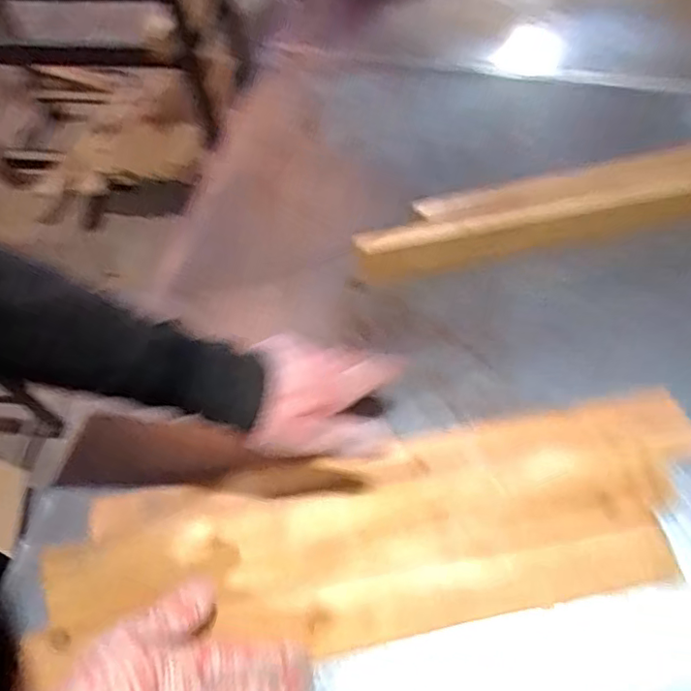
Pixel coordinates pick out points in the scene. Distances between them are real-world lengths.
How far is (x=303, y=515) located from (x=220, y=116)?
4.795 ft

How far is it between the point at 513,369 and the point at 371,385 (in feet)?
0.572

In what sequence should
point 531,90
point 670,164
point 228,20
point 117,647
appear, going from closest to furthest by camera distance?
point 117,647, point 670,164, point 531,90, point 228,20

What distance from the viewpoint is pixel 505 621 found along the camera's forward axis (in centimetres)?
41.2

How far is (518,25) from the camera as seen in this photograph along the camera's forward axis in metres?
0.838

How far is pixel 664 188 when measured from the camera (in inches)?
22.16

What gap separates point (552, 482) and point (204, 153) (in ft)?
5.133

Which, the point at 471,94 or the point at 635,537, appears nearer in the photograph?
the point at 635,537

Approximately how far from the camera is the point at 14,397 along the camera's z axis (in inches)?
48.75

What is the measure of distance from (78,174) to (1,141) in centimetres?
22.5

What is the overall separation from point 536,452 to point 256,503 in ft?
0.763

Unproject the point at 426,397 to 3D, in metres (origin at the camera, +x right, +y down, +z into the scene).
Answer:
(0.076, 0.050, 0.535)

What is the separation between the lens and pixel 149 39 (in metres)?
1.438

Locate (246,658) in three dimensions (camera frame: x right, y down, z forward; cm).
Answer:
(-6.6, 20.9, 36.9)

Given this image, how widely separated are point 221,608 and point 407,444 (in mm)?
197

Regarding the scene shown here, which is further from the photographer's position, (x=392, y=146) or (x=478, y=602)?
(x=392, y=146)

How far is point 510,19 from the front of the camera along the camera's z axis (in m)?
0.830

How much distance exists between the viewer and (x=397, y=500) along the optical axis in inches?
17.55

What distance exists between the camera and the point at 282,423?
40.0 cm

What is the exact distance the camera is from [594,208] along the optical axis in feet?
1.874

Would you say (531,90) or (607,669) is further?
(531,90)

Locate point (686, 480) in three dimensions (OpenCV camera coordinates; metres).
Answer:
(0.273, 0.108, 0.453)

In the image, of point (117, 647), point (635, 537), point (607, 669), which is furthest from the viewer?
point (635, 537)
